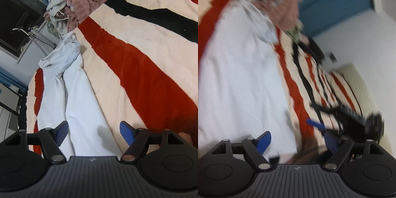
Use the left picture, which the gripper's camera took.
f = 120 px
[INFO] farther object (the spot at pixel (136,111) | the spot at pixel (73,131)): the spot at pixel (73,131)
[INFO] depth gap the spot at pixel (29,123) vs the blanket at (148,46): 237 millimeters
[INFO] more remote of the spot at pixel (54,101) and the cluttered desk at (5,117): the cluttered desk at (5,117)
